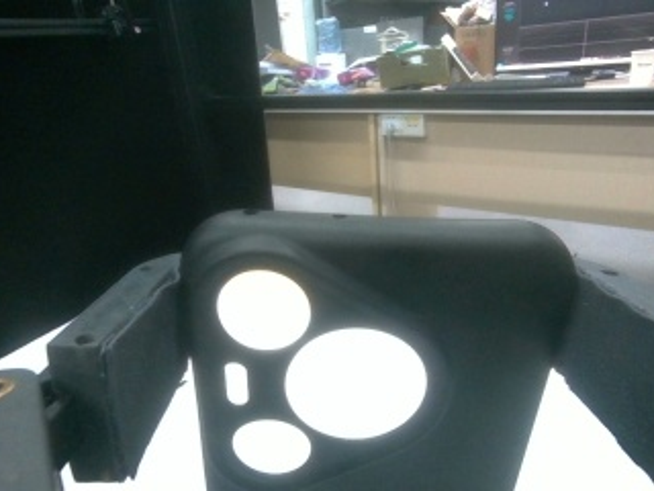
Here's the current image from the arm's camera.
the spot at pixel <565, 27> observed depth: 153cm
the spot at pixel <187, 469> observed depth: 32cm
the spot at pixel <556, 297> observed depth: 9cm
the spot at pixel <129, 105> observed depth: 135cm
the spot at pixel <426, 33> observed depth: 455cm
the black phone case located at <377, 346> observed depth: 9cm
